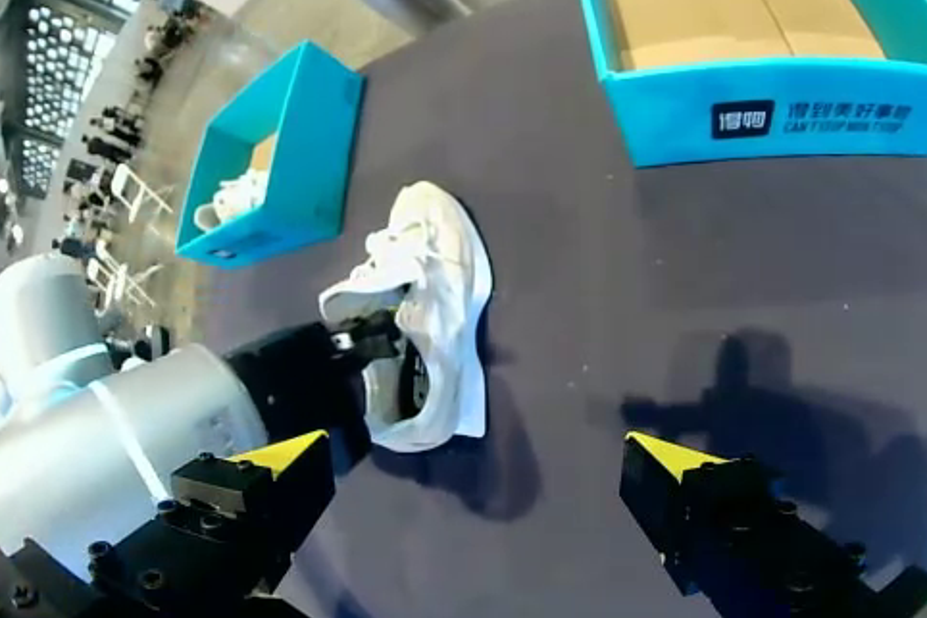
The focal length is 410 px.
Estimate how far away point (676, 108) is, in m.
0.27
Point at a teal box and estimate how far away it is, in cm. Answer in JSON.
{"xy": [783, 106], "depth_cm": 22.8}
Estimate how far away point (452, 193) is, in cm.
47.6
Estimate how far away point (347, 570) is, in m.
0.46
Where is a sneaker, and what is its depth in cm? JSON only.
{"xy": [424, 270], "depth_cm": 37.0}
